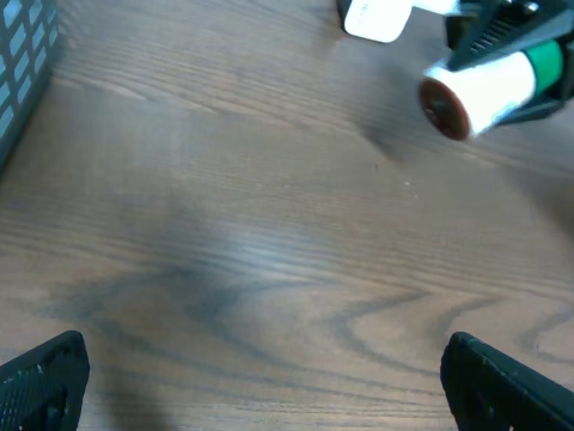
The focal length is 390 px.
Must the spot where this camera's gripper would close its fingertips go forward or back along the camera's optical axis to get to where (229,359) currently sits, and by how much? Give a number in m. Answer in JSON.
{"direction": "forward", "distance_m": 0.191}

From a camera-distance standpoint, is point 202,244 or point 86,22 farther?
point 86,22

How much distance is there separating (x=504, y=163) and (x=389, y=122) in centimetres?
16.6

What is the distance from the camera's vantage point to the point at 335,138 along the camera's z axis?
1.459 feet

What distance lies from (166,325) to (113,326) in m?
0.038

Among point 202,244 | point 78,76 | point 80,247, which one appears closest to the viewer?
point 80,247

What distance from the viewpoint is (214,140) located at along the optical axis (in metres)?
0.386

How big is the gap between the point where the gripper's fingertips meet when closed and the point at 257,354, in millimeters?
213

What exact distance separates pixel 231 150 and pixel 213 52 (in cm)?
14.8

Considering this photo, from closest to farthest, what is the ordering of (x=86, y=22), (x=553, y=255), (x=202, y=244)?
(x=202, y=244) < (x=86, y=22) < (x=553, y=255)

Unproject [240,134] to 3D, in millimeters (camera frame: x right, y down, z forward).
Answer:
(-49, -84, 401)

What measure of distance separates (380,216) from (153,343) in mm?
250

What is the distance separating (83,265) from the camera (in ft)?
0.931

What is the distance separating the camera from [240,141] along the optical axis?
0.396 m

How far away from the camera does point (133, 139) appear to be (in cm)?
35.5

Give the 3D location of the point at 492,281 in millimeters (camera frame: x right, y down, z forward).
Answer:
(209, 68, 410)

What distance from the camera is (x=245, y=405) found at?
0.898 ft

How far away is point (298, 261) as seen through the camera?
0.348m

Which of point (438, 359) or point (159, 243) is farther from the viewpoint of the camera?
point (438, 359)

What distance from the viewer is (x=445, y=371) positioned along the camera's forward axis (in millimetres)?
95

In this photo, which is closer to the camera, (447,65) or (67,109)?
(447,65)

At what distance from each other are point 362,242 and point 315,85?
215mm

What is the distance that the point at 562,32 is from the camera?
29.1cm

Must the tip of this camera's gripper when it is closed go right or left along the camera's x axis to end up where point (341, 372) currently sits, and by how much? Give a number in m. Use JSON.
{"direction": "right", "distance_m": 0.050}

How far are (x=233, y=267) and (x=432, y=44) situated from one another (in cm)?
51.6

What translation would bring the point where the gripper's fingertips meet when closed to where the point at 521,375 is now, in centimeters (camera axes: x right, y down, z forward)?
(4.8, -0.6, -2.5)

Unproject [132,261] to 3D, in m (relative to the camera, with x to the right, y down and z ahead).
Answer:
(-0.122, 0.036, 0.298)
